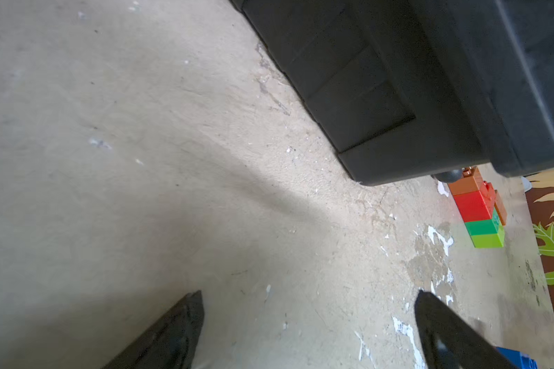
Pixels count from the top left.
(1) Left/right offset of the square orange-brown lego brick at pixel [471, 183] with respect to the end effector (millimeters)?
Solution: right: 199
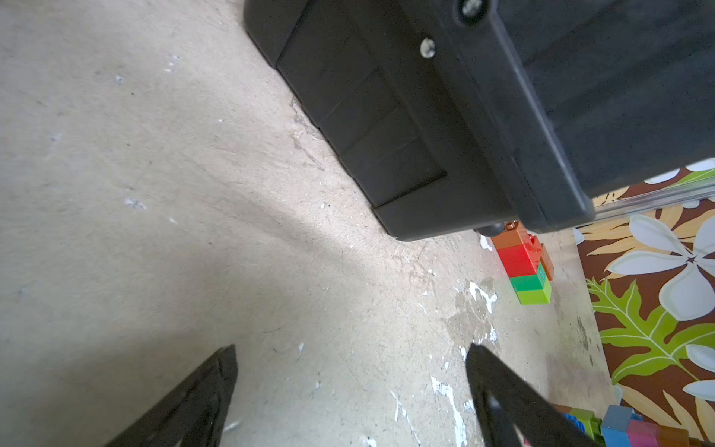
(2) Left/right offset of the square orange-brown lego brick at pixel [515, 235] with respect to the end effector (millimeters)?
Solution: right: 192
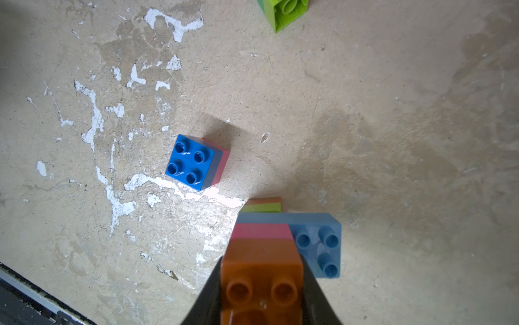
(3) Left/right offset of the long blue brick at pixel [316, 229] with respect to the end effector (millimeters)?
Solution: right: 34
